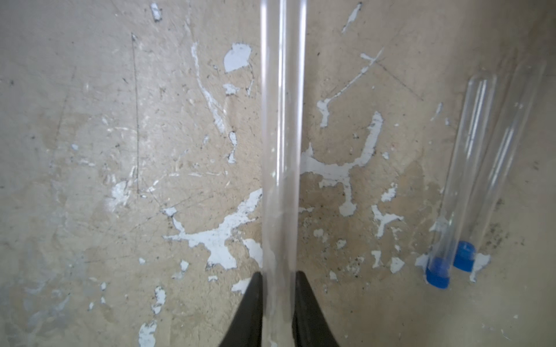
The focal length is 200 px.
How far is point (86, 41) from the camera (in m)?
0.09
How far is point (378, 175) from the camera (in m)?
0.14
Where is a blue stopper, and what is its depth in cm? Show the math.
Position in the image: (464, 260)
Edges: (462, 269), (468, 242)
Size in the image = sqrt((468 - 462)**2 + (269 - 242)**2) = 28 px
Real size ~ 2.3 cm
Depth = focal length * real size / size in the image = 200 * 2.3 / 28 = 16.4 cm
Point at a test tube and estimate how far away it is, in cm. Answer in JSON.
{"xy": [479, 95], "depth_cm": 14.6}
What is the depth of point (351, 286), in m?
0.16
